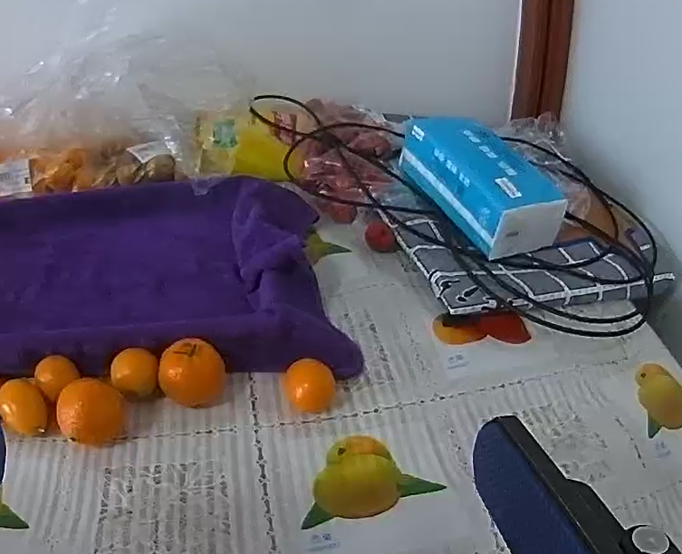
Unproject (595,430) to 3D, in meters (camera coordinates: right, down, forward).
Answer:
(0.178, 0.104, 0.346)

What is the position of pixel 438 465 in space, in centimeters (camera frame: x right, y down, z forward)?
(6.3, 11.5, 32.6)

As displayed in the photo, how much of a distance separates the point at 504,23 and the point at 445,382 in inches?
20.71

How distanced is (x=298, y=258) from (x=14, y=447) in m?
0.242

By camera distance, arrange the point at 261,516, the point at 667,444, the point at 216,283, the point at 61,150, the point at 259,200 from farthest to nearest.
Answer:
the point at 61,150, the point at 259,200, the point at 216,283, the point at 667,444, the point at 261,516

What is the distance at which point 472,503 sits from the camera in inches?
11.87

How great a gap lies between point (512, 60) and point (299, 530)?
66.0 centimetres

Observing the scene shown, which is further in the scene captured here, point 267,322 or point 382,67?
point 382,67

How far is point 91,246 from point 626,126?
23.04 inches

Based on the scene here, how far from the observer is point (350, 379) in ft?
1.244

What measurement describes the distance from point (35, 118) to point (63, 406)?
0.331m

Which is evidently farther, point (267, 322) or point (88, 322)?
point (88, 322)

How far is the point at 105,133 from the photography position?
1.767 feet

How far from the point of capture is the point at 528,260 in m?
0.479

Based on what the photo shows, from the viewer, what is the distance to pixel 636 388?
0.374 meters

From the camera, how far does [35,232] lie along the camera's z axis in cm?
48.3

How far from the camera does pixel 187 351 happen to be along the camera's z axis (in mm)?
339

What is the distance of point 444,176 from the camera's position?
0.498 meters

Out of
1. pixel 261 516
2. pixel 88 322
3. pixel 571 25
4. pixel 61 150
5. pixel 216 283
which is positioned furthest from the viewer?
pixel 571 25

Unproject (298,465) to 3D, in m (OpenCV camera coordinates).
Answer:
(-0.023, 0.113, 0.321)

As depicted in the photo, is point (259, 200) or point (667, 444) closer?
point (667, 444)

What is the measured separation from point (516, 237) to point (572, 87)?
0.319 metres

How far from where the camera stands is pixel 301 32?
627 millimetres
